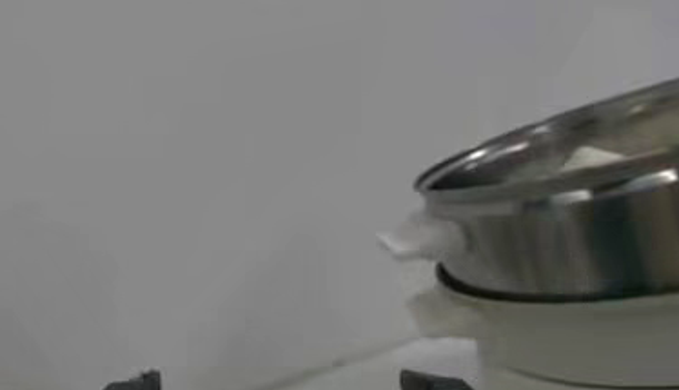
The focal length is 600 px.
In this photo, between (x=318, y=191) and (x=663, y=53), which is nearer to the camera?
(x=318, y=191)

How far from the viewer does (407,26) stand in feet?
2.362

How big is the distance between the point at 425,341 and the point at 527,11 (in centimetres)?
40.2

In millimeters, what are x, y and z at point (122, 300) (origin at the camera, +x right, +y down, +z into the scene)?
(-263, 127, 688)

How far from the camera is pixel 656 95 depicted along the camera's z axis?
1.772 ft

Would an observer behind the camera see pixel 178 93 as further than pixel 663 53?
No

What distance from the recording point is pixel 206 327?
2.318 feet

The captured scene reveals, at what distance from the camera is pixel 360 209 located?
2.385 ft

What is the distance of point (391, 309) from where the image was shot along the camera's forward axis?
743 mm

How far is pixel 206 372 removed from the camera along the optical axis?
710 millimetres

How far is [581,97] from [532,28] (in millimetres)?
101

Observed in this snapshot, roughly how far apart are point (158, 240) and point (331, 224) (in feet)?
0.682

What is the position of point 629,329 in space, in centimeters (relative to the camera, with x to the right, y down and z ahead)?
(15.1, 7.1, 33.3)

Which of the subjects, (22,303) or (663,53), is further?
(663,53)

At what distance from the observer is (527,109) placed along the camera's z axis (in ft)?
2.463

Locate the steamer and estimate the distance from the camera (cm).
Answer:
(645, 202), 31.3 cm

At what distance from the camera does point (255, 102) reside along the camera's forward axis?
2.291 ft

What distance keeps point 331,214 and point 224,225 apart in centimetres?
12.9
